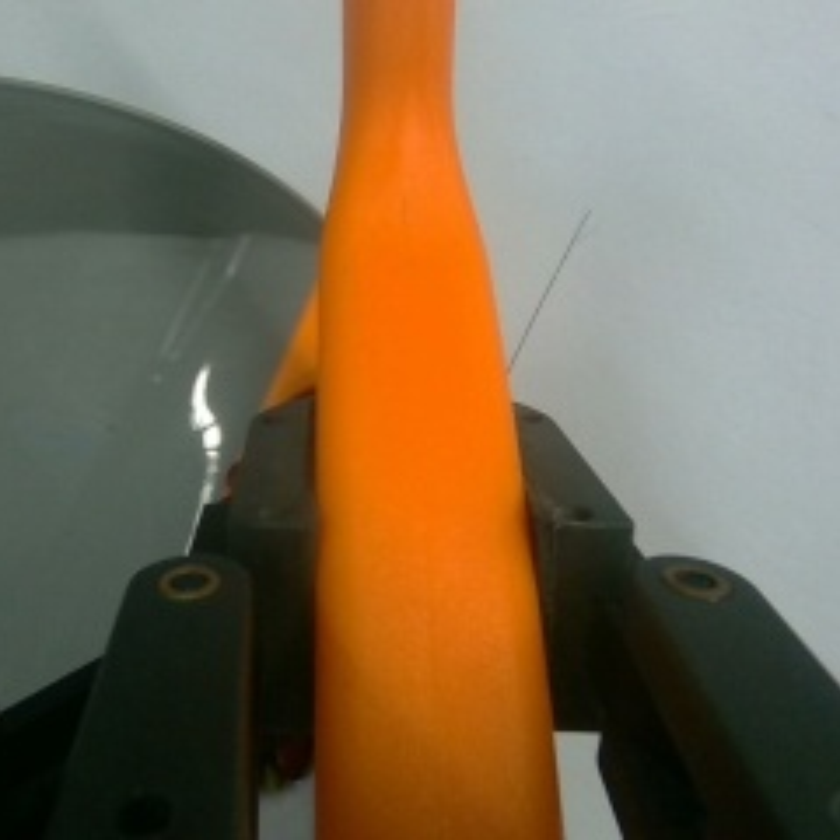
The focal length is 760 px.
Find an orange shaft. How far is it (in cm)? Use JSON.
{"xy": [435, 694], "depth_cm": 7.1}
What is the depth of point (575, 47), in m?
0.216
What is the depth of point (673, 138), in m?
0.201
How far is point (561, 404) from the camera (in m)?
0.163
